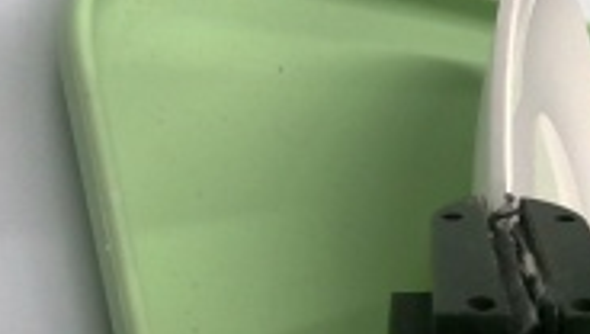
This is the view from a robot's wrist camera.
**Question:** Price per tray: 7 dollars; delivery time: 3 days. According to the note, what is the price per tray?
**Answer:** 7 dollars

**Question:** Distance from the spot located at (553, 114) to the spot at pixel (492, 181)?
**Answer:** About 10.9 centimeters.

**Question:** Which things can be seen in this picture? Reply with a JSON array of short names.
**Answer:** ["green tray", "white curved object", "black gripper", "pale grey surface"]

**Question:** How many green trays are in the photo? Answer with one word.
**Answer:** One

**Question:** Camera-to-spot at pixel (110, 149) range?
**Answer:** Roughly 12.6 centimeters.

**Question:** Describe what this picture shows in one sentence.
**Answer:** A black gripper is at the edge of a shiny white curved object, with a green tray behind it on a pale grey surface.

